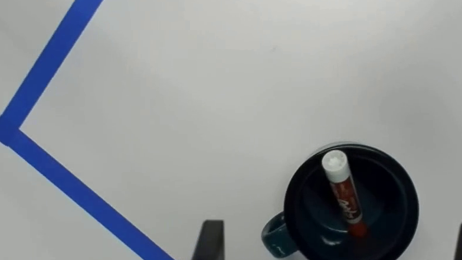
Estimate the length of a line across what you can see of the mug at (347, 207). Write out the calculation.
Physical size ≈ 10.2 cm
Opposite edges: (286, 191), (416, 227)
Size in the image = √((416 - 286)² + (227 - 191)²) = 135 px
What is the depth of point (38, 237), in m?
0.487
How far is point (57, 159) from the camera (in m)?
0.464
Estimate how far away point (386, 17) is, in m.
0.387
